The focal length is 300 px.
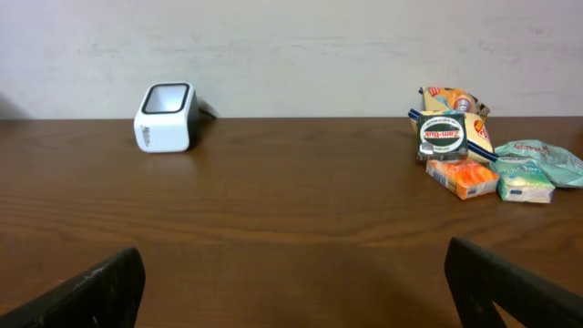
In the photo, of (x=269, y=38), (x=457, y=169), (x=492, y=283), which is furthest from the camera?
(x=269, y=38)

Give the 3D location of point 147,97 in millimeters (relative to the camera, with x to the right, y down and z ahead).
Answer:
(-244, -112, 507)

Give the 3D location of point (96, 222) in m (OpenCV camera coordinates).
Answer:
(-0.237, 0.074, 0.361)

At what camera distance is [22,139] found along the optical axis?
566 mm

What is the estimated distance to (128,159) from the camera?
19.28 inches

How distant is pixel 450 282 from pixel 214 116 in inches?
23.20

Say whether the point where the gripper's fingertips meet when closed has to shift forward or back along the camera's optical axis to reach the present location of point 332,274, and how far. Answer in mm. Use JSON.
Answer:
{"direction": "forward", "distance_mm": 194}

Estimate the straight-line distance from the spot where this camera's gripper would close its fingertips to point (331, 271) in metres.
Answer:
0.215

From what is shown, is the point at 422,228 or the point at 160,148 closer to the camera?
the point at 422,228

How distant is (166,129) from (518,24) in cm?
63.0

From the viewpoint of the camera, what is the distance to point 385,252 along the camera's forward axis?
0.310 metres

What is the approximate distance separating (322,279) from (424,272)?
10.1 cm

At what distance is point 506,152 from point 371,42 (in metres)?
0.284

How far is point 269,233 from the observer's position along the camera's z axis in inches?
13.33

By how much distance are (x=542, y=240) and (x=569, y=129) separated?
357 millimetres

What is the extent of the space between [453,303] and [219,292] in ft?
0.770

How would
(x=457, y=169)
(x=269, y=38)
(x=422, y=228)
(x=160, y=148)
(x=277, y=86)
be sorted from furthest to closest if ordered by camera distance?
(x=277, y=86) → (x=269, y=38) → (x=160, y=148) → (x=457, y=169) → (x=422, y=228)

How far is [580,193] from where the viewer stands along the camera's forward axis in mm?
382

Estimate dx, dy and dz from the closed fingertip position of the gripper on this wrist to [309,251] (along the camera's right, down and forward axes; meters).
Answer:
(0.022, 0.059, 0.221)

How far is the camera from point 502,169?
1.276 ft

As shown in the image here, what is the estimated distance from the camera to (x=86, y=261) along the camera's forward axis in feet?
1.022

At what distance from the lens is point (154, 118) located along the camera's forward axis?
47.2cm

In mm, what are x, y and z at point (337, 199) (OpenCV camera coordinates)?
(64, 49, 387)

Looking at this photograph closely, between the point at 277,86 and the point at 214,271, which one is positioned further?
the point at 277,86

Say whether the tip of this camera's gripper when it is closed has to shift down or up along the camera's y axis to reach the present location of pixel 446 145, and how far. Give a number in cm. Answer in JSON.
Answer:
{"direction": "up", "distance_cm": 5.9}

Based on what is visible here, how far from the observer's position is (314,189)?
0.408 meters
